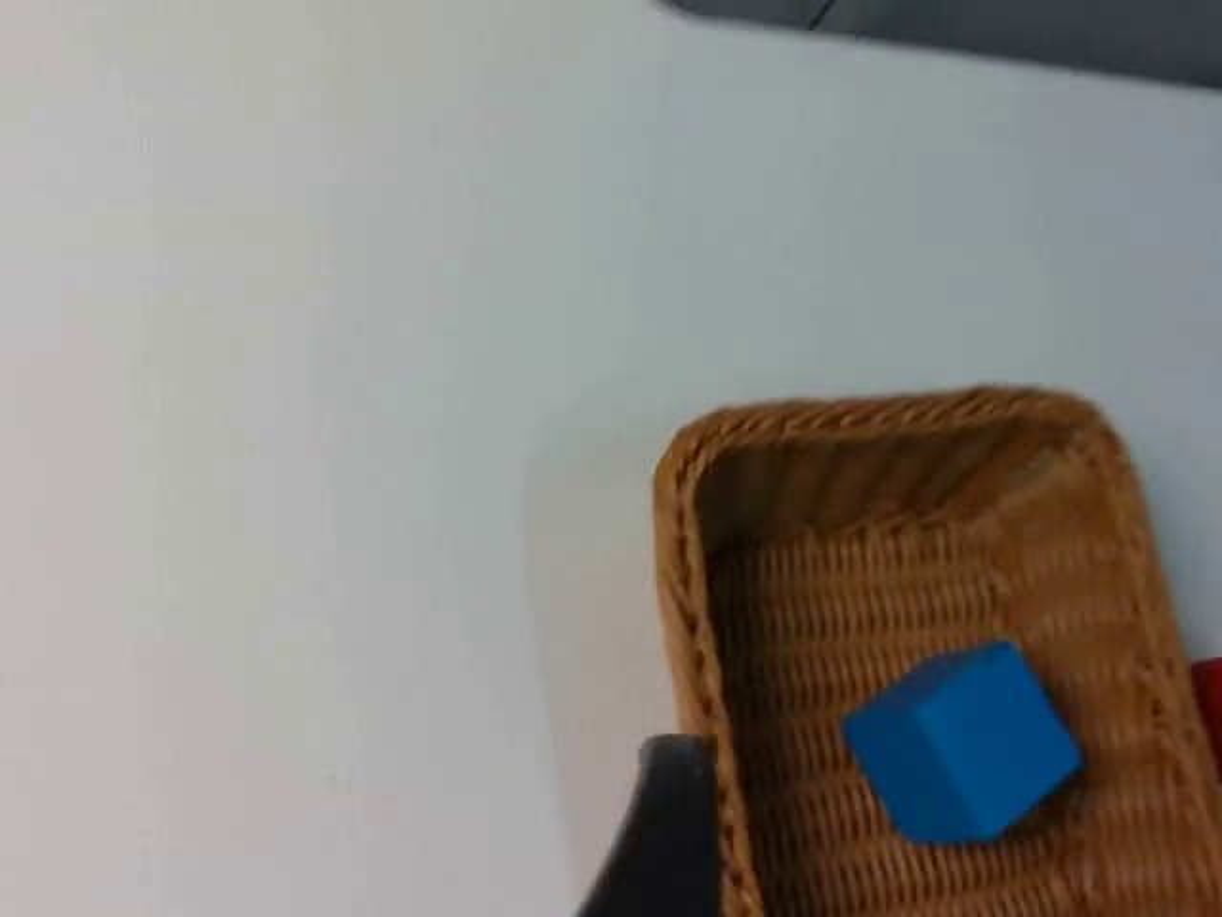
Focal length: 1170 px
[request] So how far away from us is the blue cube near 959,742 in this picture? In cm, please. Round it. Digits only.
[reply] 40
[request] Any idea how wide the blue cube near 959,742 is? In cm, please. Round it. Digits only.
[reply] 7
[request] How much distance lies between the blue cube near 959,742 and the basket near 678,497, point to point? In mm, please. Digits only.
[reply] 127
